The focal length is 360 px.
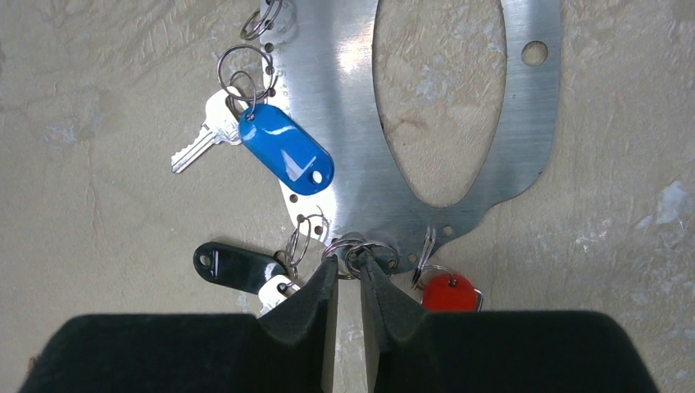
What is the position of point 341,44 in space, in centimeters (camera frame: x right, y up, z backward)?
(-0.5, 6.5, -14.8)

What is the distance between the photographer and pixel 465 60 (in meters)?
0.139

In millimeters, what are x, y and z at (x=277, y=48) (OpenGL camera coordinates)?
(-33, 66, -154)

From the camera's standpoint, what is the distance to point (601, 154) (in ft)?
0.436

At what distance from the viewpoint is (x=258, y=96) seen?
0.159m

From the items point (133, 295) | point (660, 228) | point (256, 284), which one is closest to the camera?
point (660, 228)

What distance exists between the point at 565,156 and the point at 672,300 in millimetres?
69

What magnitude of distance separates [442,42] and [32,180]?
0.226 meters

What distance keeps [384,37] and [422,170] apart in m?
0.057

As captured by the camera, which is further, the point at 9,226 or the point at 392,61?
the point at 9,226

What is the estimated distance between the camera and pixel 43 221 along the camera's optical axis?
0.648ft

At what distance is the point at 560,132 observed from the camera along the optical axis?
0.135 meters

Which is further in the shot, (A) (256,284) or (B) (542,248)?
(A) (256,284)

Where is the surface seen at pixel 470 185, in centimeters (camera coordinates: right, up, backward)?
(4.8, 0.6, -14.5)

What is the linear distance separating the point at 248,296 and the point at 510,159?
13.5 cm

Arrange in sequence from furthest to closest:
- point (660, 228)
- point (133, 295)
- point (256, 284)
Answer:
point (133, 295)
point (256, 284)
point (660, 228)

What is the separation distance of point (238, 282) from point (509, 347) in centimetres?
15.2

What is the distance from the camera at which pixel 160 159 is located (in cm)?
17.5

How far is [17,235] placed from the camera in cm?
20.3

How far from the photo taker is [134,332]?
38 mm

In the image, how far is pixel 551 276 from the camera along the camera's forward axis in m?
0.143

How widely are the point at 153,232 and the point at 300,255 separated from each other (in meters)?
0.080

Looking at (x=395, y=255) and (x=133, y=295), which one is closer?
(x=395, y=255)
